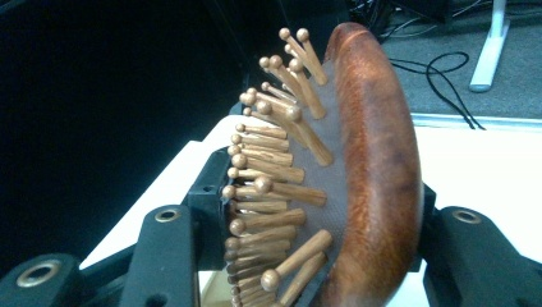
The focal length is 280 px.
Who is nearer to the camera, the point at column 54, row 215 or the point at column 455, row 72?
The point at column 54, row 215.
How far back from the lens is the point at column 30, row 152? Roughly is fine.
82cm.
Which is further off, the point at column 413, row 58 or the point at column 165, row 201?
The point at column 413, row 58.
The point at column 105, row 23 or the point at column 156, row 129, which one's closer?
The point at column 105, row 23.
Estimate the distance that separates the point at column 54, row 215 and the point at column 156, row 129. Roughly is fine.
43cm.
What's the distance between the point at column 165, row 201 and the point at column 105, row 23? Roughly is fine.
77cm.
